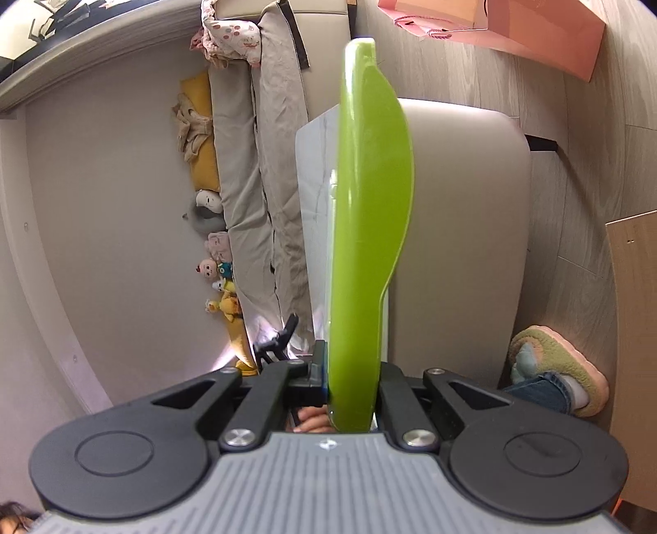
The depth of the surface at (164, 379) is 2.31 m.
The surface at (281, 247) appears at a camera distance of 1.32 m.
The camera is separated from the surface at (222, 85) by 1.39 m.
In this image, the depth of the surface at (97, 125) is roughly 1.43 m.
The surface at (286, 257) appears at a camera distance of 1.31 m.
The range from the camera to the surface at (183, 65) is 1.42 m.
